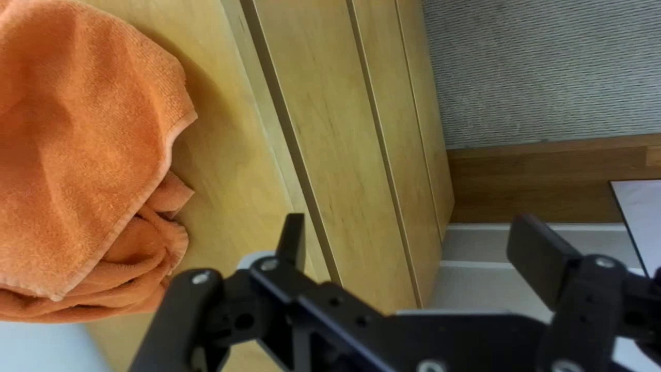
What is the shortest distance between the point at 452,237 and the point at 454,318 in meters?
1.064

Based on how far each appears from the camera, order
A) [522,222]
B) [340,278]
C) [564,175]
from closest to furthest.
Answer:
[522,222] < [340,278] < [564,175]

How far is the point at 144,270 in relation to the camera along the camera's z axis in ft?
1.157

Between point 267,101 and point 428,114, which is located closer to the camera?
point 267,101

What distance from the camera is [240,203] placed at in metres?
0.359

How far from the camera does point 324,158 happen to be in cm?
40.1

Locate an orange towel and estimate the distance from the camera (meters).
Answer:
[88, 140], 0.307 meters

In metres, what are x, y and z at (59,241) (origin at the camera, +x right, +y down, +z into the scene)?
(-0.223, 0.044, 0.310)

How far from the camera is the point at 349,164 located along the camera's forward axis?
0.459 m

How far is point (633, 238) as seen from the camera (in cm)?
76.6

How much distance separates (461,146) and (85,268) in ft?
3.071

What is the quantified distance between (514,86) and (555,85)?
8.7cm

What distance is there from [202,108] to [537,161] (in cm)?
92.3

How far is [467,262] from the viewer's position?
3.260ft

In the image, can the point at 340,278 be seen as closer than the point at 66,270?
No

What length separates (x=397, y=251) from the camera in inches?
23.51

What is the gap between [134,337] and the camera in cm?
58.9

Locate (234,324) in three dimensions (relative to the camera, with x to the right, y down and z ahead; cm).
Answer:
(-2.9, 4.1, 11.3)
